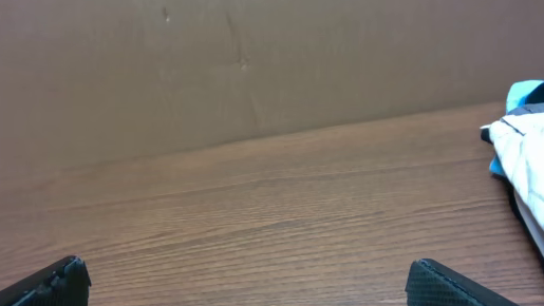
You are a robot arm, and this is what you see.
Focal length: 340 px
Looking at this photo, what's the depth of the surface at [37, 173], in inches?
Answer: Roughly 28.2 inches from the viewpoint.
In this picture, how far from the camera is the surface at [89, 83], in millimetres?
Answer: 610 millimetres or so.
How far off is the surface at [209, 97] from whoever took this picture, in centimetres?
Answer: It's roughly 61.8 centimetres from the lens.
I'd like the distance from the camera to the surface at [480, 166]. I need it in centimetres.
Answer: The camera is 43.8 centimetres from the surface at [480, 166].
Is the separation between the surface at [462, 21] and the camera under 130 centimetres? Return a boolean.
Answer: true
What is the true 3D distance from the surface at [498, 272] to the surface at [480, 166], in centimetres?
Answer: About 17.6 centimetres, straight-line.
